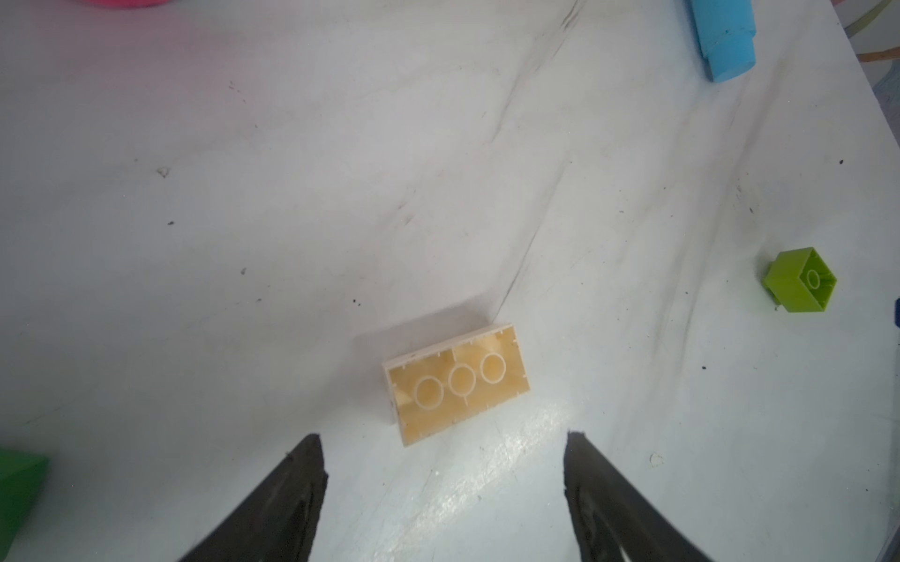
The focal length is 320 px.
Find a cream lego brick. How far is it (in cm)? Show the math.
Pixel: (457, 377)
Edges: (393, 404), (521, 360)
Apparent size = sqrt((521 - 393)^2 + (404 - 360)^2) = 135 px
Real size ≈ 6.2 cm
Distance from the camera = focal length * real size / apparent size = 320 * 6.2 / 135 = 14.7 cm
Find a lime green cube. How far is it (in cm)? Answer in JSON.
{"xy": [801, 282], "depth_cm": 22.5}
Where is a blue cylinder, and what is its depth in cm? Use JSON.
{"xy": [714, 20], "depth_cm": 23.9}
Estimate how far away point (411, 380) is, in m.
0.134
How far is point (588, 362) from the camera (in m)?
0.186
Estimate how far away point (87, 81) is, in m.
0.133
